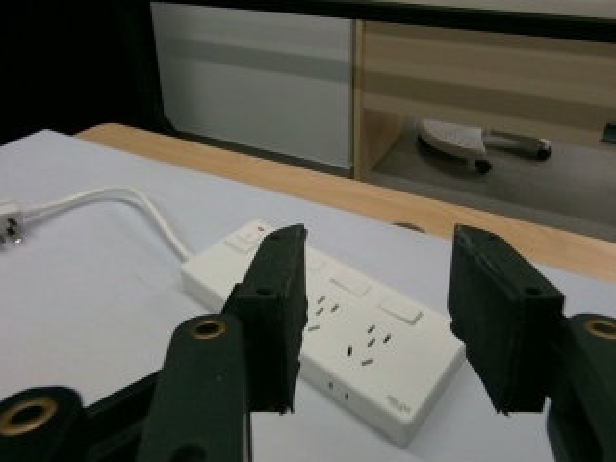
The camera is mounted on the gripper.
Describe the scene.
A white power strip lies on a pale tabletop with a wood-coloured edge, its cord and plug stretching off to the left. Two black gripper fingers reach in from the bottom of the view. Behind the table are panels and a grey floor with part of a wheeled base.
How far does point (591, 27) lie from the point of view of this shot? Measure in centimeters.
81.8
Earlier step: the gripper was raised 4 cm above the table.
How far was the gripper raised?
4 cm
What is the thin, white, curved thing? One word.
Cable
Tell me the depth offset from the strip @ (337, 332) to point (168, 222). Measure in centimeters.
15.9
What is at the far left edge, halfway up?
a white electrical plug
